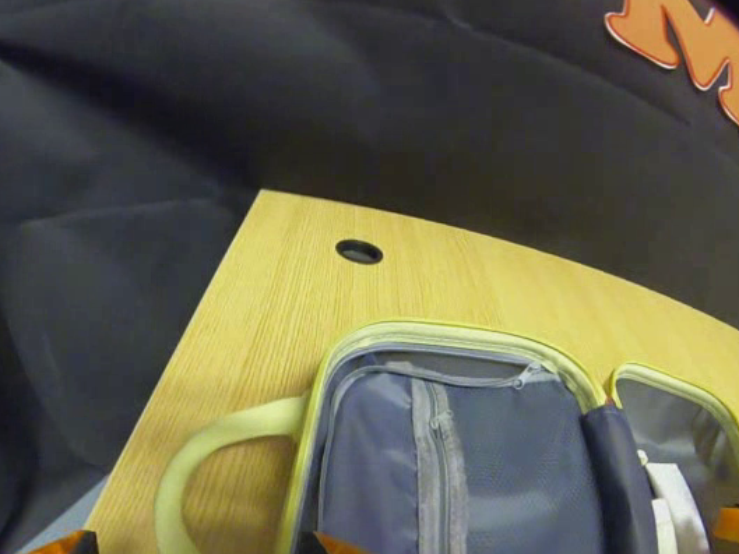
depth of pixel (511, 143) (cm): 56.2
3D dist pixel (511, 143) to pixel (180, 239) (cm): 51.4
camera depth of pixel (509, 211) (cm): 63.8
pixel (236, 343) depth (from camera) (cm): 36.4
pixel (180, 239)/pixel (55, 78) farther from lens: pixel (180, 239)
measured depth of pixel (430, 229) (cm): 68.5
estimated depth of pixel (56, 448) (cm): 67.6
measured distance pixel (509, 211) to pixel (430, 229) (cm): 12.7
